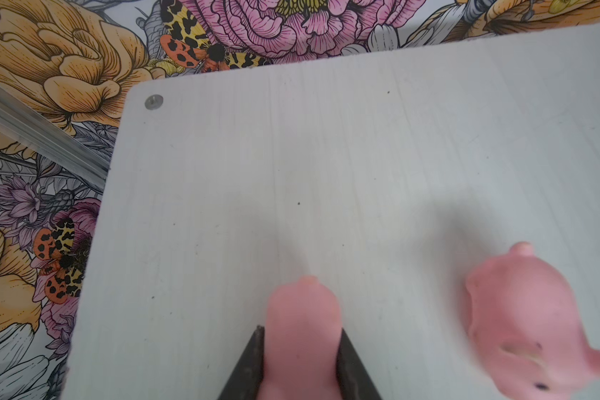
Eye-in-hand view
Estimate the left/right move needed to align the gripper with the tiny pink plastic pig at pixel (540, 360).
=> right by 7cm
